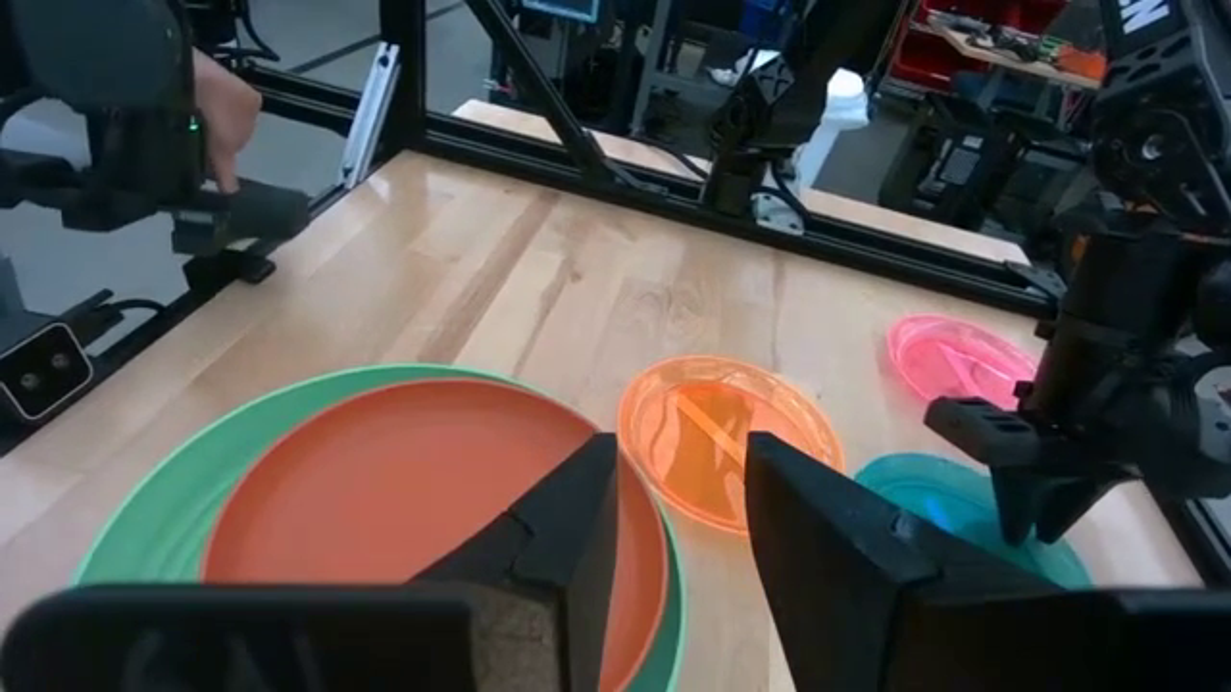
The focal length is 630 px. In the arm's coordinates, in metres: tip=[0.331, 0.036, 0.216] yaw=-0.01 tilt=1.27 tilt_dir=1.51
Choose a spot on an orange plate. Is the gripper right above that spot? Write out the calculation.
Orange plate: at (391, 477)
Where the gripper would land: below the image
Offset right in the image ≈ -0.097 m
Offset up in the image ≈ 0.133 m
Image right, in the arm's axes = (cos(yaw), sin(yaw)) = (cos(-0.01), sin(-0.01)) = (1.000, -0.010)
Image up, in the arm's axes = (-sin(yaw), cos(yaw)) = (0.010, 1.000)
Move = offset right × image right + offset up × image up = -0.097 × (1.000, -0.010) + 0.133 × (0.010, 1.000) = (-0.096, 0.134) m
Target = tip + move = (0.331, 0.036) + (-0.096, 0.134) = (0.235, 0.170) m
Distance to move = √((-0.096)² + 0.134²) = 0.165 m
Lined up (within 0.02 m)? 0.165 ≥ 0.02, so no
